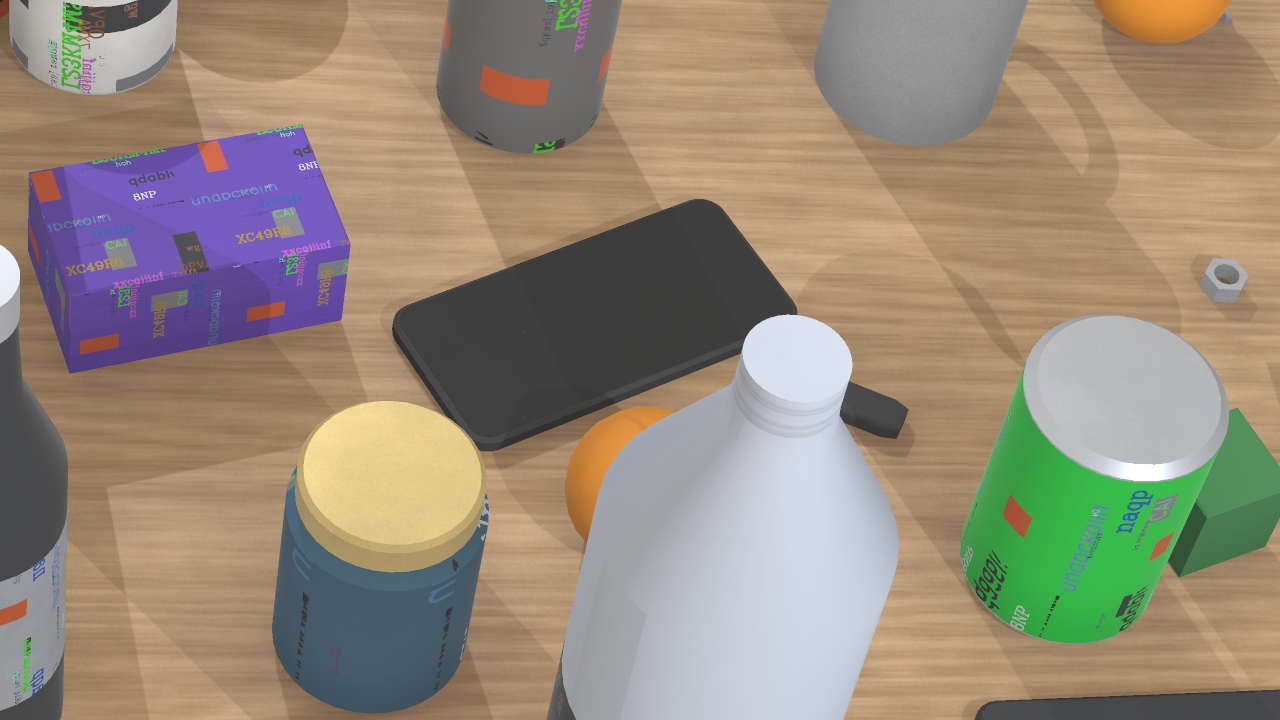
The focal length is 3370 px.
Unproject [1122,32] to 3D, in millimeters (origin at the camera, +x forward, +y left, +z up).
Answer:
(1435, -206, 140)

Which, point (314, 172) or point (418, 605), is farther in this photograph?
point (314, 172)

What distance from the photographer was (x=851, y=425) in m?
1.291

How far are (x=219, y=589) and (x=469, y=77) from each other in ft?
0.797

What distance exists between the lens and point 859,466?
3.083ft

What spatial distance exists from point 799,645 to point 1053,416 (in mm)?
255

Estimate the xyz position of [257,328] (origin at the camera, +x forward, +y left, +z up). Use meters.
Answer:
(1.272, 0.145, 0.012)

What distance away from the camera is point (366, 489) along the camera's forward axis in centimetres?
111.5

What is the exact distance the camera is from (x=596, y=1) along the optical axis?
1290 millimetres

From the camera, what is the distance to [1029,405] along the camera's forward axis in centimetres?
117.2

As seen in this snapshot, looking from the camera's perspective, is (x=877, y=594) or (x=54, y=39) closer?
(x=877, y=594)

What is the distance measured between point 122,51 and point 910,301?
32.6 cm

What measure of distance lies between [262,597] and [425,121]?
24.3cm

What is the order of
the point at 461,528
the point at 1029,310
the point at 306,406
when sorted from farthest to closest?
the point at 1029,310
the point at 306,406
the point at 461,528

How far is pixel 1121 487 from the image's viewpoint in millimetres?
1162

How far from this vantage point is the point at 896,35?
1344mm

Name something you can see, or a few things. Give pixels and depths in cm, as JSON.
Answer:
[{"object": "can", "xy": [1092, 477], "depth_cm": 116.2}, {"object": "nut", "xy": [1227, 273], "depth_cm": 136.5}]

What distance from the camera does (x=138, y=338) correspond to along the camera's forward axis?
1251 millimetres
